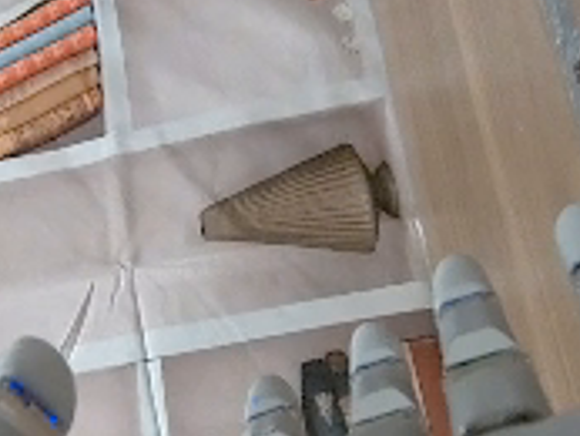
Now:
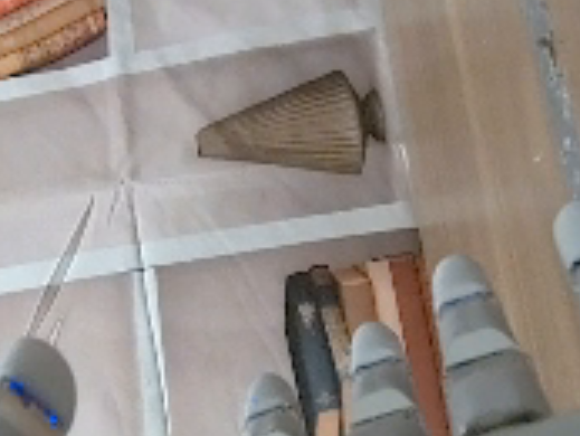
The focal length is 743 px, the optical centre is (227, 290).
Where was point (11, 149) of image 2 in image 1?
[6, 234]
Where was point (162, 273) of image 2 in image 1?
[168, 364]
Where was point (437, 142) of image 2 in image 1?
[458, 215]
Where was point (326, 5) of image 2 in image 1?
[330, 75]
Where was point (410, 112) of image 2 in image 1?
[425, 184]
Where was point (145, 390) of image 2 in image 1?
out of view
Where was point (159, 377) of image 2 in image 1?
out of view
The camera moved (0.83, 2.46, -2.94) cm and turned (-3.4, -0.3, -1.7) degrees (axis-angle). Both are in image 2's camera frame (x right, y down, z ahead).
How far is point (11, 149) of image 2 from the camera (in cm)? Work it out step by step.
In image 1: (6, 234)
Lens distortion: small, but non-square pixels can throw off triangulation
Estimated depth ~ 54.8 cm
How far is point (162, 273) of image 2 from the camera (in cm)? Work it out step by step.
In image 1: (168, 364)
Lens distortion: small, but non-square pixels can throw off triangulation
Estimated depth ~ 49.7 cm
